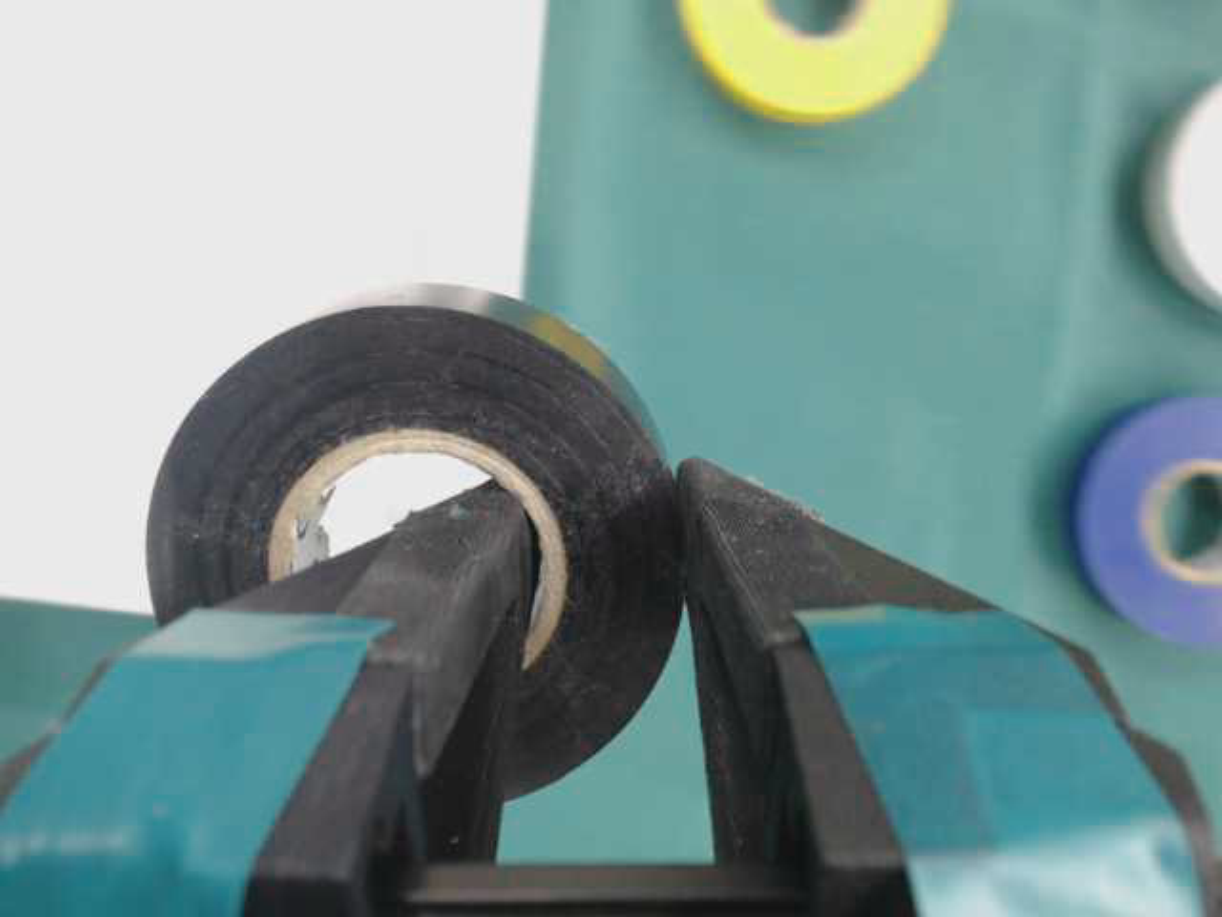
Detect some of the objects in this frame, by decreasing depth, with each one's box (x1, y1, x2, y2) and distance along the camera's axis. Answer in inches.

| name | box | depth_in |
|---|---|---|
| blue tape roll | [1075, 397, 1222, 646] | 14.4 |
| yellow tape roll | [678, 0, 951, 124] | 14.1 |

